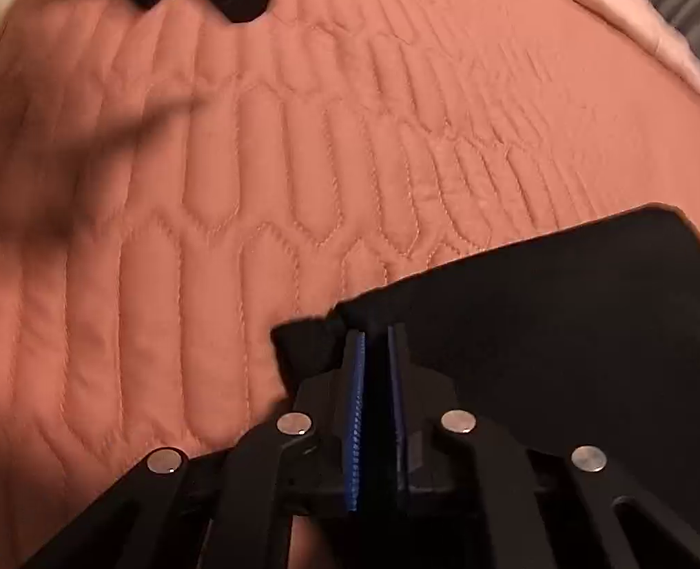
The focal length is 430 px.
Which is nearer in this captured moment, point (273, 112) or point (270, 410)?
point (270, 410)

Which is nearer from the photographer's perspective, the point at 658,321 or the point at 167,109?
the point at 167,109

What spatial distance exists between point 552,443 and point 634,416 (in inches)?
2.09

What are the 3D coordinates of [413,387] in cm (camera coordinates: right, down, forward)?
(1.4, 2.3, 9.0)

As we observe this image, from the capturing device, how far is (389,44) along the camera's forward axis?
196mm

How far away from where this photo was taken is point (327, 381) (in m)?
0.095

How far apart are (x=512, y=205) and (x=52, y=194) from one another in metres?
0.183

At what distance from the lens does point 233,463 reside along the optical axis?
6.8cm

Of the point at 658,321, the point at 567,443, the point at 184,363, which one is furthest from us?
the point at 658,321

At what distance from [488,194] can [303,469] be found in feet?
0.476

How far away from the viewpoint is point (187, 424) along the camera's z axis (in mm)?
99

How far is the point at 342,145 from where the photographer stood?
6.08 inches

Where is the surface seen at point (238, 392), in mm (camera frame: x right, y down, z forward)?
(-30, 29, 107)

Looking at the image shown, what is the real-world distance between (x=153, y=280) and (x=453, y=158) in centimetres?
13.3

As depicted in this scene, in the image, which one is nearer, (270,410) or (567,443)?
(270,410)

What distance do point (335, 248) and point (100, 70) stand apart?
0.112 meters

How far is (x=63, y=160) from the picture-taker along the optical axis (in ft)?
0.357

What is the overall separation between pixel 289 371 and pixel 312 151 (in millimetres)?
79

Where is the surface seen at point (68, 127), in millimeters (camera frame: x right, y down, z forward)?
(-96, -49, 112)

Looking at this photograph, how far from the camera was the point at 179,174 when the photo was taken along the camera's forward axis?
0.123 metres

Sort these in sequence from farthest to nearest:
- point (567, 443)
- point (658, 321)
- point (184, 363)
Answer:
point (658, 321), point (567, 443), point (184, 363)

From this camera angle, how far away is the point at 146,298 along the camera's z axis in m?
0.106

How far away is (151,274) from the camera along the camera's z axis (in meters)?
0.109
